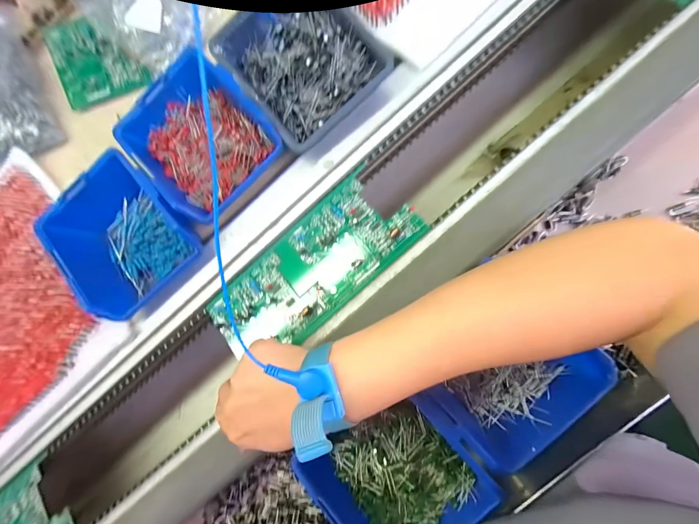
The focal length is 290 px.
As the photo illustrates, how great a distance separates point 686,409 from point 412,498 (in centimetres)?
20.4

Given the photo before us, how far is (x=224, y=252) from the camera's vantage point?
0.301 m

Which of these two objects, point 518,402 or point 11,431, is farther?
point 11,431

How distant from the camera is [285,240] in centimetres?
30.2

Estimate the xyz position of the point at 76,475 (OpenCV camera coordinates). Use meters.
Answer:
(-0.349, 0.274, 0.379)

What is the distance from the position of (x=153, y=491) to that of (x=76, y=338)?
0.559 ft

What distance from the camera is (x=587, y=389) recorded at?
23.3cm

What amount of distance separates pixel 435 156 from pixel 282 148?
0.217 m

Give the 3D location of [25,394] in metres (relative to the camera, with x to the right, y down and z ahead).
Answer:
(-0.336, 0.137, 0.306)

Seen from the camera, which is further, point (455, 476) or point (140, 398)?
point (140, 398)

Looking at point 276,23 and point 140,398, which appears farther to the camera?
point 140,398

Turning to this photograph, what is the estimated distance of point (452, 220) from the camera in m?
0.261

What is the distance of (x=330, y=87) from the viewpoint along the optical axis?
28.0cm

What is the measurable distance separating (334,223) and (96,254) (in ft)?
0.820

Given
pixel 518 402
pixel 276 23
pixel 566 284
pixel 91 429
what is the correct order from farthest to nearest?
1. pixel 91 429
2. pixel 276 23
3. pixel 518 402
4. pixel 566 284

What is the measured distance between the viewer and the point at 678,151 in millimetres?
282

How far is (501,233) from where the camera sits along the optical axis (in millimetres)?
245

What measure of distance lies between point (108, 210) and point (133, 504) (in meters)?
0.290

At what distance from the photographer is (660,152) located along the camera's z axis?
287 millimetres

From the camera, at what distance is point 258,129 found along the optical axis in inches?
11.54

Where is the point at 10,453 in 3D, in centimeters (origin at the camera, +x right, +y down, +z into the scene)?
(-34.6, 19.5, 30.1)

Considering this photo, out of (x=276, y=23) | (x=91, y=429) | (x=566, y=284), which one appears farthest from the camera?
(x=91, y=429)

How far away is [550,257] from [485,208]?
0.097 m
